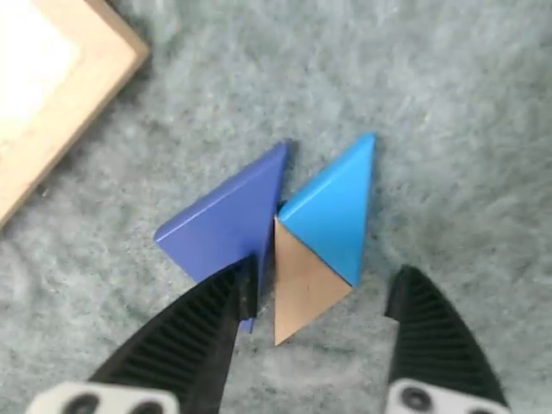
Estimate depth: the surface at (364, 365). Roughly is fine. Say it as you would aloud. Fourteen centimetres
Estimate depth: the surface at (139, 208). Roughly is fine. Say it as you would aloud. Twelve centimetres
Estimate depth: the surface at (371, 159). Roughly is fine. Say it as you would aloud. Ten centimetres
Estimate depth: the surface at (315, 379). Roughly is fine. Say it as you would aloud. Fifteen centimetres
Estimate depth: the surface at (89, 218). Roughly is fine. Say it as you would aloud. Twelve centimetres
